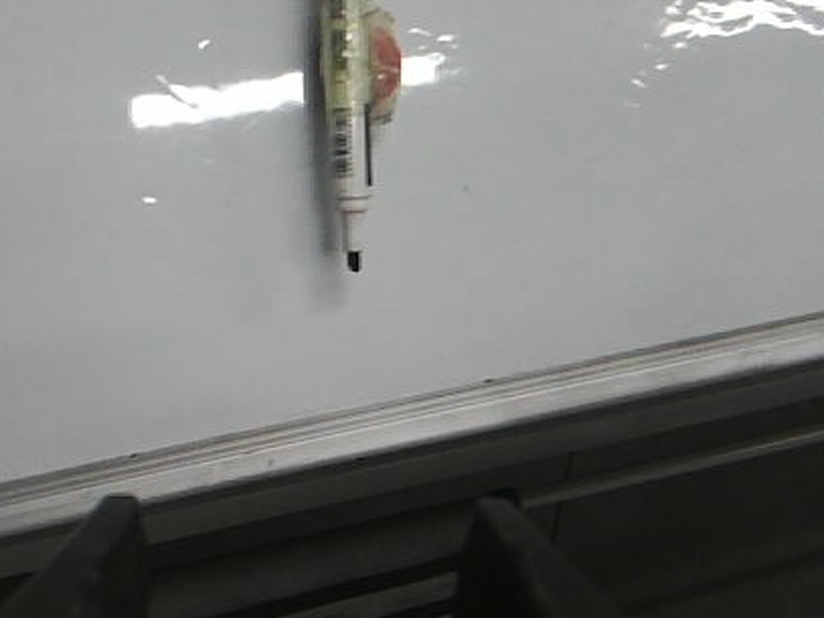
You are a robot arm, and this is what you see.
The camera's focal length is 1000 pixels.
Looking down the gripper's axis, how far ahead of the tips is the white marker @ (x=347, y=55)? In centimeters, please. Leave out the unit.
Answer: 24.0
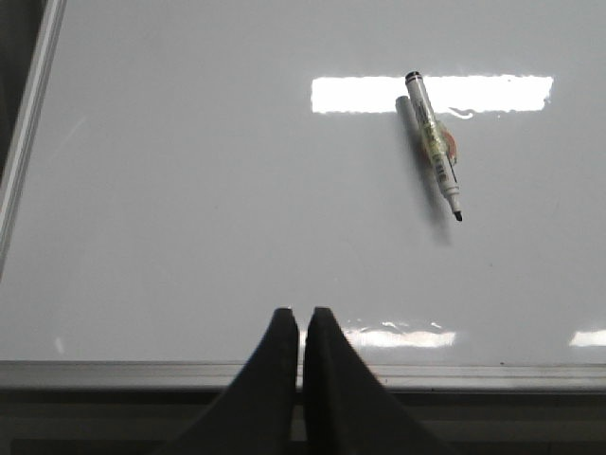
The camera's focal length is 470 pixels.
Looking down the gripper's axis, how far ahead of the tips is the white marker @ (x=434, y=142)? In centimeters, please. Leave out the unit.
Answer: 28.1
